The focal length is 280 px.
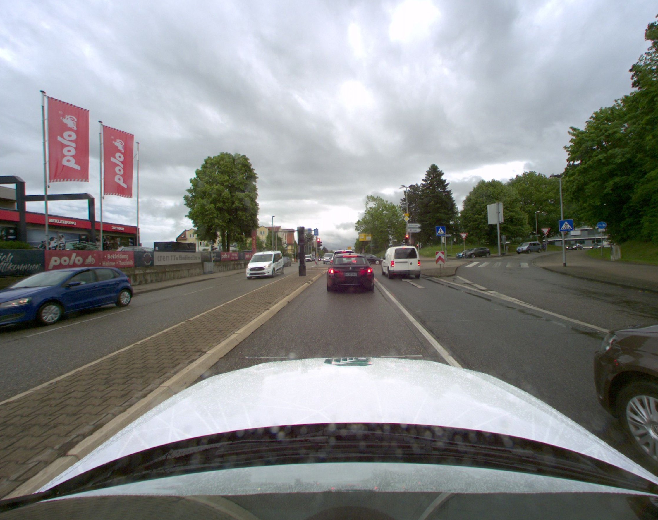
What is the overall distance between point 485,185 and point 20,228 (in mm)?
67762

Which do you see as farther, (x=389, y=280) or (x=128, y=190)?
(x=128, y=190)

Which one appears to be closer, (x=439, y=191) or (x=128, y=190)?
(x=128, y=190)

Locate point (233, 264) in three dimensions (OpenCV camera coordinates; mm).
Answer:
(-10755, 520, 32861)

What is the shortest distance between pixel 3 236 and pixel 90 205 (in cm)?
923

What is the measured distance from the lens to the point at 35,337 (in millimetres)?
6447

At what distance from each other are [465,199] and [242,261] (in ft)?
154

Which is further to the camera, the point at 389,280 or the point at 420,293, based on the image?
the point at 389,280

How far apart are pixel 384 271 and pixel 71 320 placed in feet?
46.6

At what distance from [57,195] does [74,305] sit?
3632cm

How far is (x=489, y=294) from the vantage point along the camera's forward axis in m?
9.32

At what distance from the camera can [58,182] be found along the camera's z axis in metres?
13.6

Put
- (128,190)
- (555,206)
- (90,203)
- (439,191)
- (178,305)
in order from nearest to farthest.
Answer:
1. (178,305)
2. (128,190)
3. (90,203)
4. (439,191)
5. (555,206)

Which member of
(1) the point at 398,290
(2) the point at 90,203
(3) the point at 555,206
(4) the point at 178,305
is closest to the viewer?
(4) the point at 178,305

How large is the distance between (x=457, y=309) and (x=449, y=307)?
1.22 ft

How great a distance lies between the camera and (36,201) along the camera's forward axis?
34.3 meters

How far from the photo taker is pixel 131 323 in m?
7.26

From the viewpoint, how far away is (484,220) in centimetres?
5309

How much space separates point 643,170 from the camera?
17.8 meters

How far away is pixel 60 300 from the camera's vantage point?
8.05 meters

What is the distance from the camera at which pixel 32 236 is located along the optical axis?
28.4 metres

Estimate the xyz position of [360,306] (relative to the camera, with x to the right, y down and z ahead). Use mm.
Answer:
(918, 1287, 8009)

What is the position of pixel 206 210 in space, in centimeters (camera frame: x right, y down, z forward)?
(-1658, -675, 3965)
